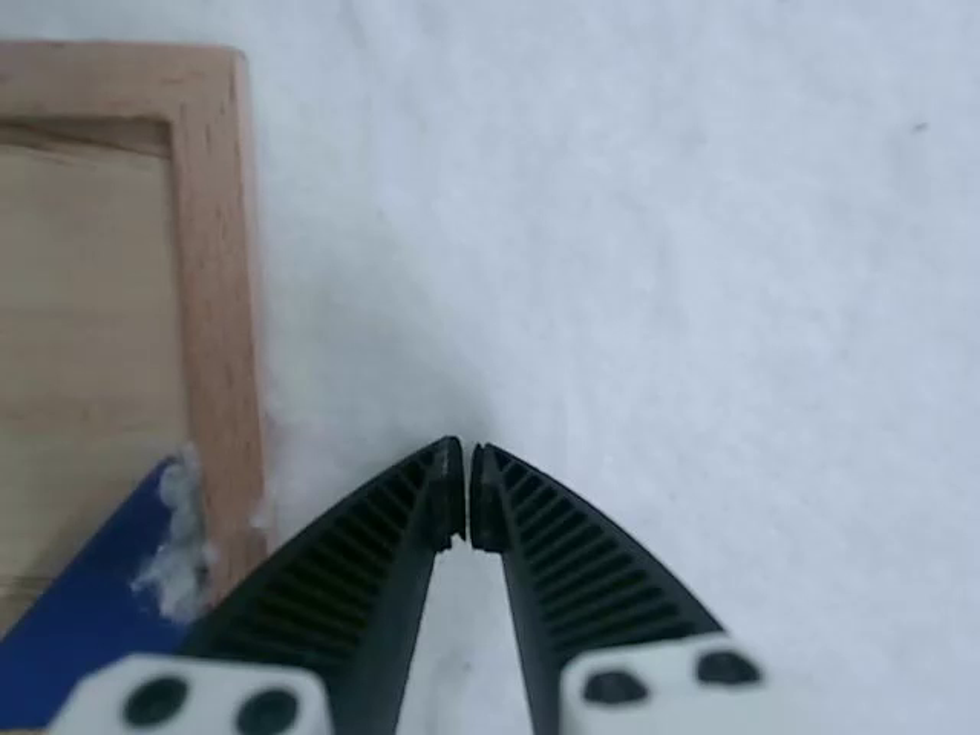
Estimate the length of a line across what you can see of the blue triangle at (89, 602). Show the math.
Real span ≈ 1.8 cm
Opposite edges: (59, 575), (142, 651)
Span in the image = √((142 - 59)² + (651 - 575)²) = 113 px
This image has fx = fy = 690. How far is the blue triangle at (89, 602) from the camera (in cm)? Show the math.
Depth = focal length × real span / span in the image = 690 × 1.8 / 113 = 11.0 cm
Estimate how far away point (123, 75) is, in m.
0.09
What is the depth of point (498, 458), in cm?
11.8
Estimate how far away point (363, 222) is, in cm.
11.2
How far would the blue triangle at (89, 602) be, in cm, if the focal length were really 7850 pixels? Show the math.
Depth = focal length × real span / span in the image = 7850 × 1.8 / 113 = 125.0 cm
